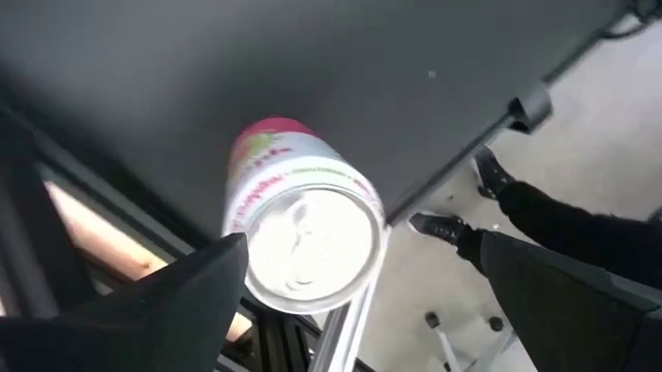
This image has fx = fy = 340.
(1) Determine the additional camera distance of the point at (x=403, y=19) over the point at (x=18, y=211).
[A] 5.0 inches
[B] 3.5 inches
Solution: [B]
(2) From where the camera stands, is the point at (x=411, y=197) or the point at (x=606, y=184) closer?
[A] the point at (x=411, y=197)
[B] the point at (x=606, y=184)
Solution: [A]
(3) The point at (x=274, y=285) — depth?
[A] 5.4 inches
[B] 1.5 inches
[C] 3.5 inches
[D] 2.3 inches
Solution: [A]
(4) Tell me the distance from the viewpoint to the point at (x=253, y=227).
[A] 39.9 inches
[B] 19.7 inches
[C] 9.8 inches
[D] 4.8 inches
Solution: [D]
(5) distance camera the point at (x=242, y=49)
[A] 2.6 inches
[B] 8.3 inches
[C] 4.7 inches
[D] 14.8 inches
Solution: [B]
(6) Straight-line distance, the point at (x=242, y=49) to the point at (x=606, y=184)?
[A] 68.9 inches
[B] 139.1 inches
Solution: [A]
